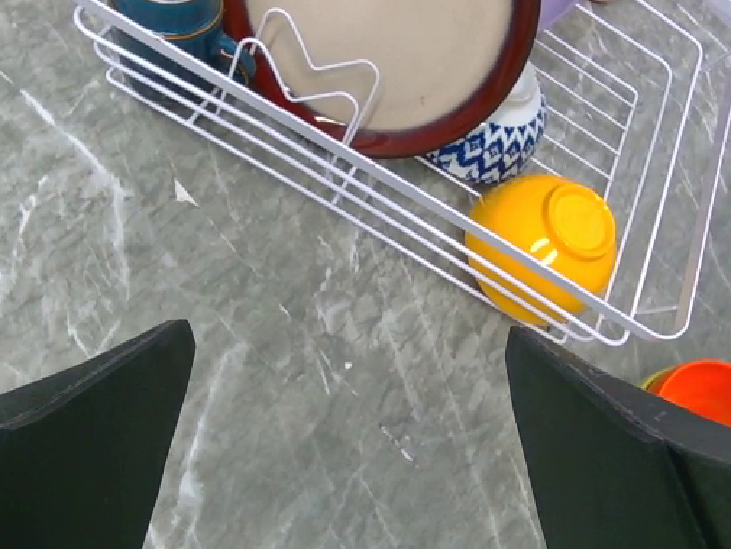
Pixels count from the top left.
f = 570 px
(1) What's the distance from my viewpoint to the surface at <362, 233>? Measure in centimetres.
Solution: About 41.3 cm.
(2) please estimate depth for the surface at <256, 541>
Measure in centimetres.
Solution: 33.2 cm or so.
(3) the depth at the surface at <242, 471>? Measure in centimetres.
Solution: Around 34.1 cm.
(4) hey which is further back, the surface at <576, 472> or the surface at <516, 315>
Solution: The surface at <516, 315> is the farther one.
